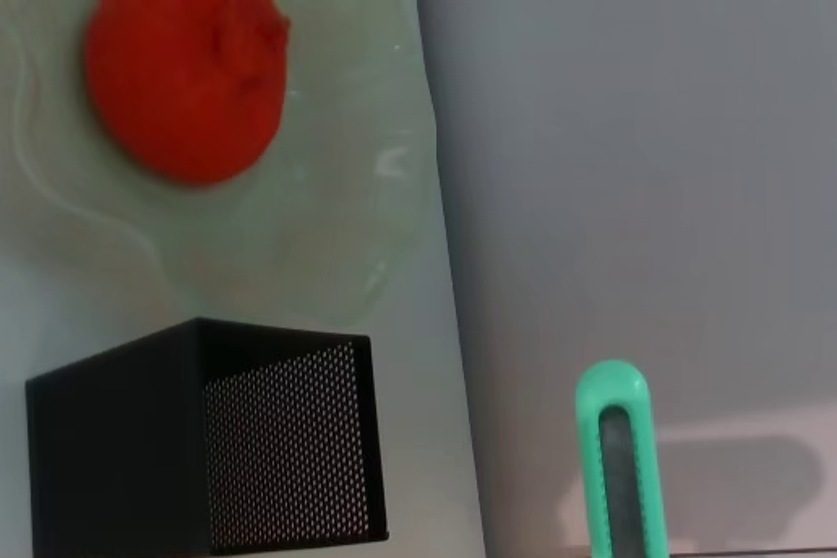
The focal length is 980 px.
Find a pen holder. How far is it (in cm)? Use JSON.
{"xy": [205, 448], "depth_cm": 28.6}
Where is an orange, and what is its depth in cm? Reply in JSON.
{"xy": [187, 83], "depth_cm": 37.3}
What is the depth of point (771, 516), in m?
0.44
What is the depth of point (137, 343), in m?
0.31
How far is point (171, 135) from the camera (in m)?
0.38
